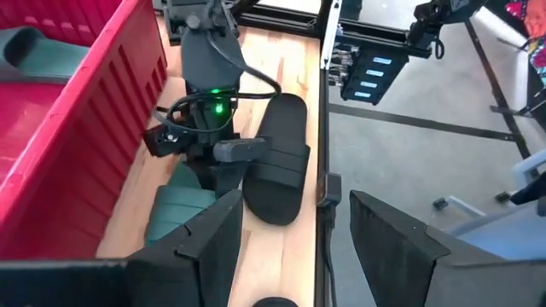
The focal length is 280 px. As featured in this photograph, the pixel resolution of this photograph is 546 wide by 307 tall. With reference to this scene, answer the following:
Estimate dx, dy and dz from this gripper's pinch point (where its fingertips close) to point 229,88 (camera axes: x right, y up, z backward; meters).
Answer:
(-0.065, 0.100, -0.219)

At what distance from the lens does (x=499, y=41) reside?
2508mm

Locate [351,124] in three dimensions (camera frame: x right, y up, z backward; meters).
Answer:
(0.480, 0.196, -1.728)

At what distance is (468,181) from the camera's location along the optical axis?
1.63 meters

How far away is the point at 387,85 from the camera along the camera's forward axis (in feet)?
2.58

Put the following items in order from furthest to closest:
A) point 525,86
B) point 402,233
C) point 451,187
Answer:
1. point 525,86
2. point 451,187
3. point 402,233

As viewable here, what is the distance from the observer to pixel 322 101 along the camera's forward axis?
0.60 m

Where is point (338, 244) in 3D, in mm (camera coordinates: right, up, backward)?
(303, -423, -1323)

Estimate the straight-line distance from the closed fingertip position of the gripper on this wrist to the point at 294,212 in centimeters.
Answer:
33.4

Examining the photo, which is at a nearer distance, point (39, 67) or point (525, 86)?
point (39, 67)

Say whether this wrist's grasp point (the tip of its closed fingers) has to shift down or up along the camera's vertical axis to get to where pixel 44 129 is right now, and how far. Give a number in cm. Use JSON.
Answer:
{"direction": "up", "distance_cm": 4.3}

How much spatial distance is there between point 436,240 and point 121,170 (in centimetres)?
45.1

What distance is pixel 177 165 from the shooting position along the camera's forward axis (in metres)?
0.47

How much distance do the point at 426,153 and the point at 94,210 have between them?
1783mm

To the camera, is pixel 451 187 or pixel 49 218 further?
pixel 451 187

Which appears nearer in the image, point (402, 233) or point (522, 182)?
point (402, 233)

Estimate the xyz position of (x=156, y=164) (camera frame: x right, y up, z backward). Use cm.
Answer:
(-20.2, -1.4, -46.9)

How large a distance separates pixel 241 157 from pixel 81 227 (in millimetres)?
212

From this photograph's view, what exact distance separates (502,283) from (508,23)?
353.3 cm

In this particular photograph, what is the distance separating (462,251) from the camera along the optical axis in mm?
61

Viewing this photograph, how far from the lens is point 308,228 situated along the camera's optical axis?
448 millimetres

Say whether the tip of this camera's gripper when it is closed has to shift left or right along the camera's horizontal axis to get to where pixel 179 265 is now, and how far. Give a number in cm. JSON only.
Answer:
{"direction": "left", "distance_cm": 2.8}

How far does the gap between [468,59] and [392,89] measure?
933 millimetres

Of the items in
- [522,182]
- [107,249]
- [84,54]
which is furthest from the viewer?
[522,182]

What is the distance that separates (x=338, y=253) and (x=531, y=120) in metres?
1.86

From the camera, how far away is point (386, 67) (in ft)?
2.42

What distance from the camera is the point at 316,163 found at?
0.52m
